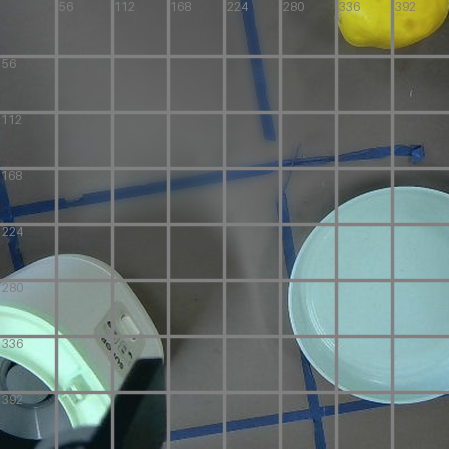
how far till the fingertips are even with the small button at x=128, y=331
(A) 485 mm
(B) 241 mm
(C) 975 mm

(B) 241 mm

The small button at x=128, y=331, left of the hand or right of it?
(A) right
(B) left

(B) left

